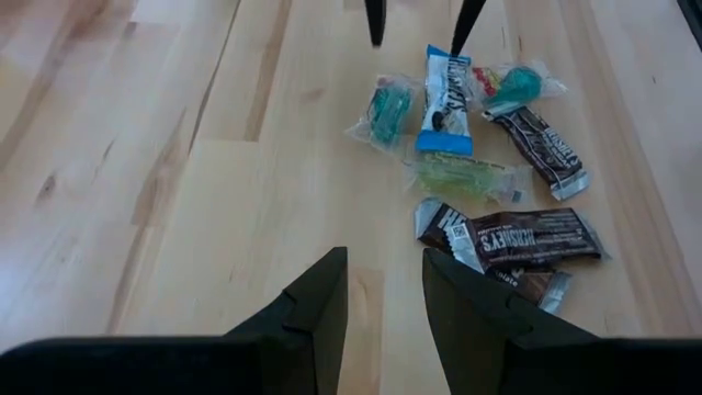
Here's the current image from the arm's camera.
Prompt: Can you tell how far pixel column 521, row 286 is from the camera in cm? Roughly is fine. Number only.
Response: 18

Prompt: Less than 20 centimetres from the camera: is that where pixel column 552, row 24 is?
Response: no

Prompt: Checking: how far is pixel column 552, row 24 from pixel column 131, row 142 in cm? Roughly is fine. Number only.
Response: 33

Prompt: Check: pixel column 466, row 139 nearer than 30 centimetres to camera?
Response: yes

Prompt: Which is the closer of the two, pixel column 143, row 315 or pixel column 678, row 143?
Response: pixel column 143, row 315

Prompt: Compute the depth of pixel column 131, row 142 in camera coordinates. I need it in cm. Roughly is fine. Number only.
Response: 24

